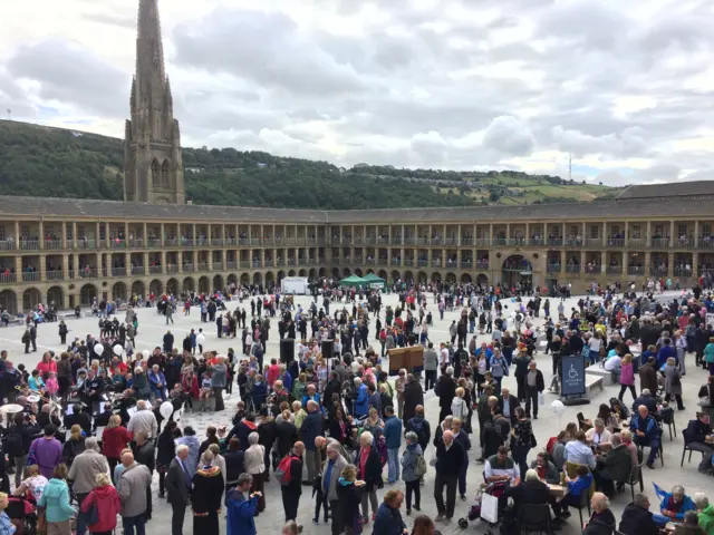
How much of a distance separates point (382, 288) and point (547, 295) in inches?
473

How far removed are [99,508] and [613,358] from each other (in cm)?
1186

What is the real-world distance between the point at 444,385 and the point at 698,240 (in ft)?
127

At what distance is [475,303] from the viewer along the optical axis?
32.0 metres

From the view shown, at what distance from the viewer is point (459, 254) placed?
5453 cm

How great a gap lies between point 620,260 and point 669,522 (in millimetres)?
43825

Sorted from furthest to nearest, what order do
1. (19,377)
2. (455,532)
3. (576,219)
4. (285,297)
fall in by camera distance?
(576,219)
(285,297)
(19,377)
(455,532)

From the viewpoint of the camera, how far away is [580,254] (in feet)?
159

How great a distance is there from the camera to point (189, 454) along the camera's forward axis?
764 cm

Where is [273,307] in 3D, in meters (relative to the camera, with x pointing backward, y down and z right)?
(-32.72, 2.26, -4.73)

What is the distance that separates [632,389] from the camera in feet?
38.9

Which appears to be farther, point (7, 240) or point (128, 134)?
point (128, 134)

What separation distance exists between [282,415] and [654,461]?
596 cm

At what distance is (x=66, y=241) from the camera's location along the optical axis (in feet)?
138

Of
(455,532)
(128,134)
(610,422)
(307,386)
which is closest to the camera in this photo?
(455,532)

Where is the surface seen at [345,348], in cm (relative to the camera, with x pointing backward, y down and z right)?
(-1995, 281, -41)

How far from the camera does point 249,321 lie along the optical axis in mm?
31984

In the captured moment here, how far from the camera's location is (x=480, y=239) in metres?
54.0

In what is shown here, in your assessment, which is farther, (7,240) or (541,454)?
(7,240)

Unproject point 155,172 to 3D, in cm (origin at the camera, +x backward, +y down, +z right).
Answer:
(-6775, -1125, -2374)

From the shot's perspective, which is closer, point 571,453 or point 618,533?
point 618,533

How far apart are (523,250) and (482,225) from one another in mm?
5627

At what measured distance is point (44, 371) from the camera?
13.3 meters
